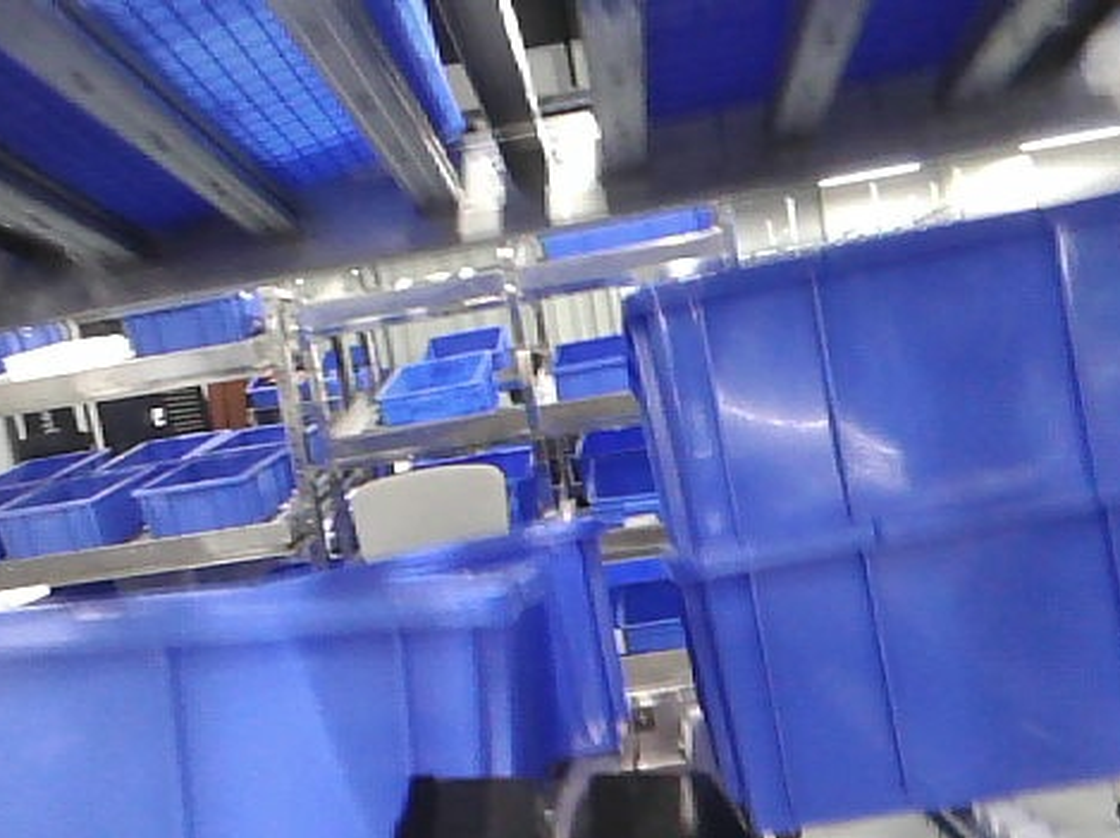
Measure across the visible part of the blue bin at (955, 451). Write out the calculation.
Real span ≈ 31.8 cm
Endpoints: (922, 231), (1006, 791)
Span in the image = √((1006 − 922)² + (791 − 231)²) = 566 px
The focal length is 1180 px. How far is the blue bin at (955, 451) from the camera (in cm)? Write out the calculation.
Distance = focal length × real span ÷ span in the image = 1180 × 31.8 ÷ 566 = 66.3 cm
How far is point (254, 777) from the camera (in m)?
0.527
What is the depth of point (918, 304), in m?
0.652
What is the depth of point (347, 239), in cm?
118.8
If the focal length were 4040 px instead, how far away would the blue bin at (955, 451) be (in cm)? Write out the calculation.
Distance = focal length × real span ÷ span in the image = 4040 × 31.8 ÷ 566 = 227.0 cm
